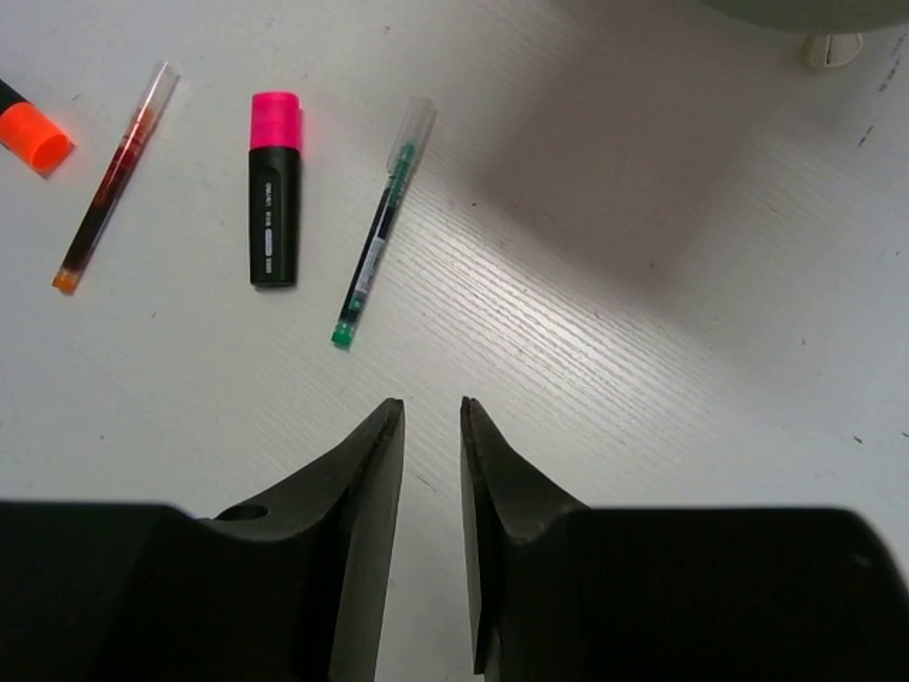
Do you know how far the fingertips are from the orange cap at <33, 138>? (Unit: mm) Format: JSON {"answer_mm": 307}
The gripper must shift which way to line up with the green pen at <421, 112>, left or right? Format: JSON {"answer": "left"}
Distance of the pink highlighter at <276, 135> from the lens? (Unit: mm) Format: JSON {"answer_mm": 293}
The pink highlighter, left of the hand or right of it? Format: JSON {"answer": "left"}
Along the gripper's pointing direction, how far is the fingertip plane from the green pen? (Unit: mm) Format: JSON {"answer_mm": 212}
